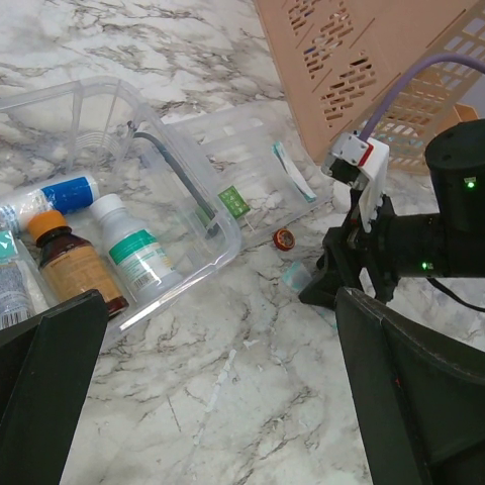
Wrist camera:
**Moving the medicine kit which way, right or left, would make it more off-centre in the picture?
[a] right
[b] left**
b

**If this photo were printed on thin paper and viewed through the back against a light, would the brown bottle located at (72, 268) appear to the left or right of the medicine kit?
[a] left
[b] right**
b

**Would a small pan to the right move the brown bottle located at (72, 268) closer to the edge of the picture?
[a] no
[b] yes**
b

